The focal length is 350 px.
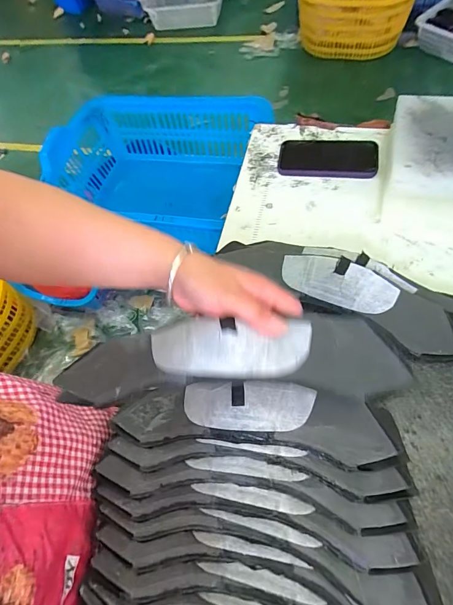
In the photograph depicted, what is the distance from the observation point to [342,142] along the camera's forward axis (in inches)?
22.99

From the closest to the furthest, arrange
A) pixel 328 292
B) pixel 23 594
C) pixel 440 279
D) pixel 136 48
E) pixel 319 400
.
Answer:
1. pixel 23 594
2. pixel 319 400
3. pixel 328 292
4. pixel 440 279
5. pixel 136 48

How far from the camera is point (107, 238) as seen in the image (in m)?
0.314

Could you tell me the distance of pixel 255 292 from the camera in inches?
12.77

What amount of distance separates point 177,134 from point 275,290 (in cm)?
77.1

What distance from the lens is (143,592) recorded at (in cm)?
32.3

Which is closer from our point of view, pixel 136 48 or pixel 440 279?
pixel 440 279

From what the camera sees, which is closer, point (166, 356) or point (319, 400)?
point (166, 356)

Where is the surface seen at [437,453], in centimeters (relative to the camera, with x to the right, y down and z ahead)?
(22.5, 16.1, 37.3)

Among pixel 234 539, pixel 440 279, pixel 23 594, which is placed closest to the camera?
pixel 23 594

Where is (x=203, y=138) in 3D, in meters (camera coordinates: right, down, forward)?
(-0.061, -0.436, 0.928)

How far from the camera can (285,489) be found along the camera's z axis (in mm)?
339

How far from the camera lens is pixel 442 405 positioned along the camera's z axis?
39.0 cm

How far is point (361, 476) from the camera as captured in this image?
0.351 metres

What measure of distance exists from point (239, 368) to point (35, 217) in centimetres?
21.8

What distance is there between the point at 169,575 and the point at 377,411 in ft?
0.864

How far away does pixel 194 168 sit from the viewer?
3.195 feet

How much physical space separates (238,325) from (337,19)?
1650 millimetres

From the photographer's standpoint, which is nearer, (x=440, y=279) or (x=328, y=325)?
(x=328, y=325)

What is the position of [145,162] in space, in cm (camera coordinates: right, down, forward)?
(-23.3, -40.2, 100.3)

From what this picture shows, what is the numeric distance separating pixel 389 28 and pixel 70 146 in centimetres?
134.3

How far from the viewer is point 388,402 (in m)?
0.395

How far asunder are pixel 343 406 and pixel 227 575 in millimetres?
196
